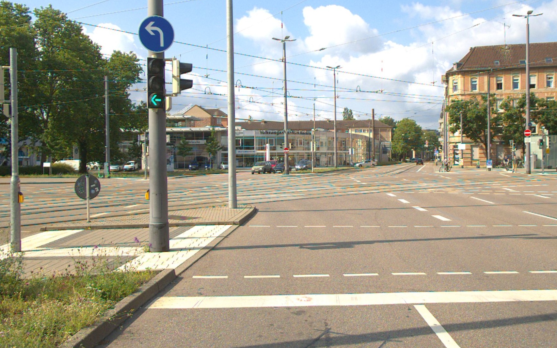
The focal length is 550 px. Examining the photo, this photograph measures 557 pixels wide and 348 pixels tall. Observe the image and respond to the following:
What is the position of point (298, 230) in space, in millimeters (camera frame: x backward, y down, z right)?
(-12750, 1237, 463)

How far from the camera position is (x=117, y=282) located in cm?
616

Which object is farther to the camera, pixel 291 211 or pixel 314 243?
pixel 291 211

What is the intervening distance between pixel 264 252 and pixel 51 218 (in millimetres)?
9251

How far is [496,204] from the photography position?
1996cm

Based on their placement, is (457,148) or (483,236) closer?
(483,236)

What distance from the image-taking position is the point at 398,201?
21.4 meters

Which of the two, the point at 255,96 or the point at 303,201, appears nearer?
the point at 303,201

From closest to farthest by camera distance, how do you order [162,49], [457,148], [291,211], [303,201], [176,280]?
[176,280], [162,49], [291,211], [303,201], [457,148]

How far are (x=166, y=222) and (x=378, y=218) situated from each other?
601 cm

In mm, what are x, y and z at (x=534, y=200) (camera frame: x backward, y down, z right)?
(-21825, 1026, 10331)

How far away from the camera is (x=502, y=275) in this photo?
7.62 metres

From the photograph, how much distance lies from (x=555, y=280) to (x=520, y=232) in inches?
217

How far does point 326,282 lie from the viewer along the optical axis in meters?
7.31

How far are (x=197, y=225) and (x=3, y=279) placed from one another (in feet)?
24.2

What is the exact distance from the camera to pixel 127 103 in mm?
75095

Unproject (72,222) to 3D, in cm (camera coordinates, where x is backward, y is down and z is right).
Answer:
(-1408, 116, -518)

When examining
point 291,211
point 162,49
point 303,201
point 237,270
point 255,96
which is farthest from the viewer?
point 255,96

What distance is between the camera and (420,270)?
26.2 ft

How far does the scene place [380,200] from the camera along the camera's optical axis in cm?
2144

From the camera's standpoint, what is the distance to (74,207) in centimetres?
1985

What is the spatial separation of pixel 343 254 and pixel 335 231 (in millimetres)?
3084

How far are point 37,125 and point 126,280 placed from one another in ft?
215
